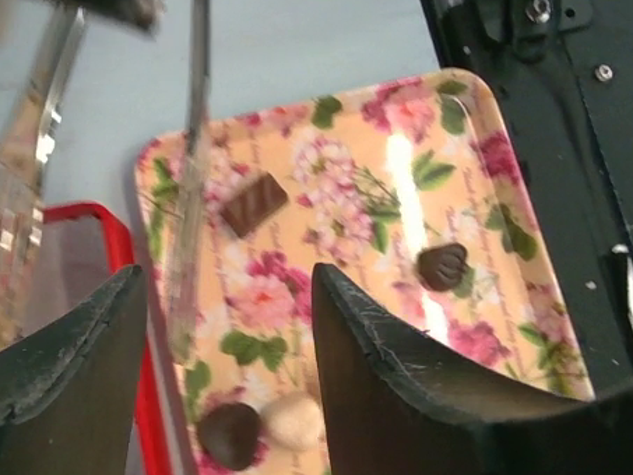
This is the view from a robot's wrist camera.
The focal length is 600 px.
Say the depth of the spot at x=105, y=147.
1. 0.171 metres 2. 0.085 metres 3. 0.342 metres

3

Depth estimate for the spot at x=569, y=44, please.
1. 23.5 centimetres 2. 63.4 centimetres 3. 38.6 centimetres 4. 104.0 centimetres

3

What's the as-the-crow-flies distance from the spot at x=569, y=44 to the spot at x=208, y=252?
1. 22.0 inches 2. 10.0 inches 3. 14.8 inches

2

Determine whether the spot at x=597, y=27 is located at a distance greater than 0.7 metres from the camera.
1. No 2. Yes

1

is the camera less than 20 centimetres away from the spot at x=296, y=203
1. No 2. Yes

1

